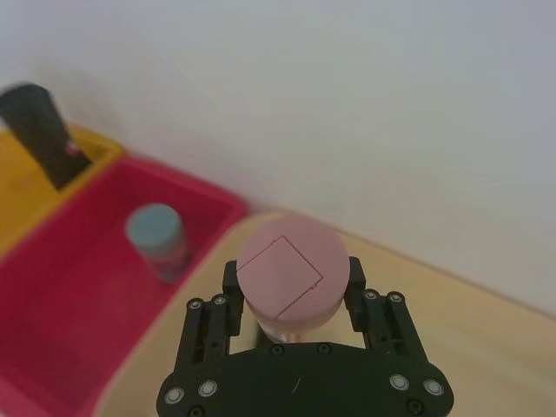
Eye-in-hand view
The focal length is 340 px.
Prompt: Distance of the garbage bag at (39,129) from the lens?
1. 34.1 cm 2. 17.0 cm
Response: 1. 34.1 cm

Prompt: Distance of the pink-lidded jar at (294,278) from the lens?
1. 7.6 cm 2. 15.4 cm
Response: 2. 15.4 cm

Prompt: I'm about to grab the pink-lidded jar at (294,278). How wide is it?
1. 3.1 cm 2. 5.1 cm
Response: 2. 5.1 cm

